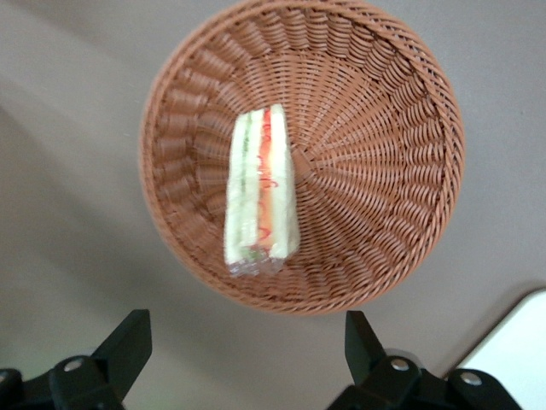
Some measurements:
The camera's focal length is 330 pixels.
Q1. Please report the distance between the lens and the sandwich at <260, 193>. A rough figure will do.
A1. About 267 mm

Q2. Does the sandwich at <260, 193> fit in 100 mm of space side to side? Answer yes or no.
A2. Yes

Q3. If you stretched a string from the sandwich at <260, 193> straight to the basket at <375, 172>, how long would it be? A rough figure will do.
A3. About 129 mm

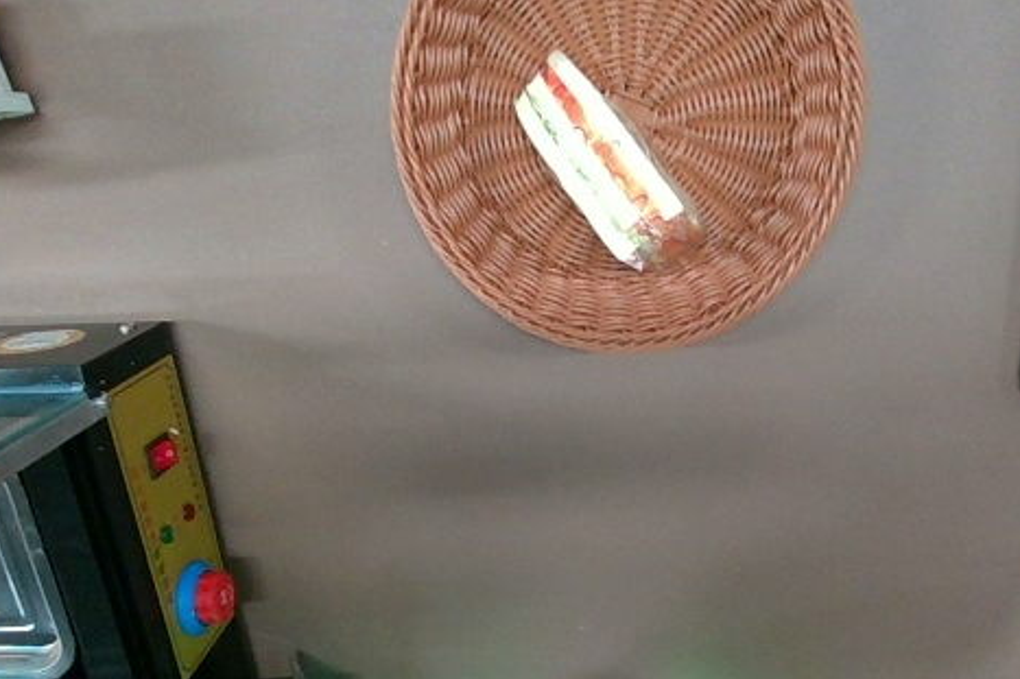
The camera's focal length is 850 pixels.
Q4. Please report the distance between the lens and the basket at <492, 256>. A rough figure will do.
A4. About 580 mm

Q5. If you stretched a string from the basket at <492, 256> straight to the sandwich at <606, 162>, how long would it be? A rough figure will do.
A5. About 119 mm

